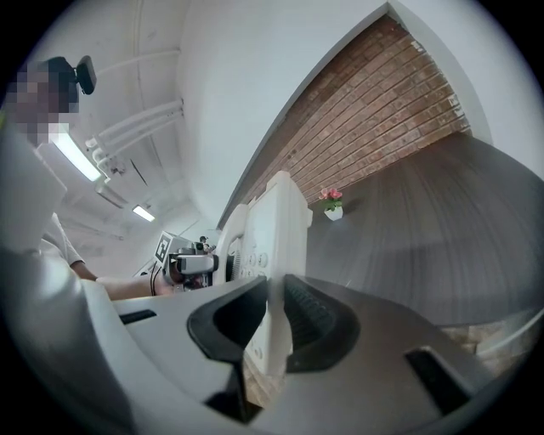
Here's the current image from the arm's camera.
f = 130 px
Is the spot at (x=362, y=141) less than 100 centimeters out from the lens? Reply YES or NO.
YES
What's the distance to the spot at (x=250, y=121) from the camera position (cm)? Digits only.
83.3
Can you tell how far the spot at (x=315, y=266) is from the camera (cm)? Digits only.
43.9
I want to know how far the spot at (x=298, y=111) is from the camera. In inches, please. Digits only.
28.3
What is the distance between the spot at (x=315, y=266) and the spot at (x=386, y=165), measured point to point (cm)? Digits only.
71.5
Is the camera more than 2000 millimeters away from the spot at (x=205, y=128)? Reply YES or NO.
NO
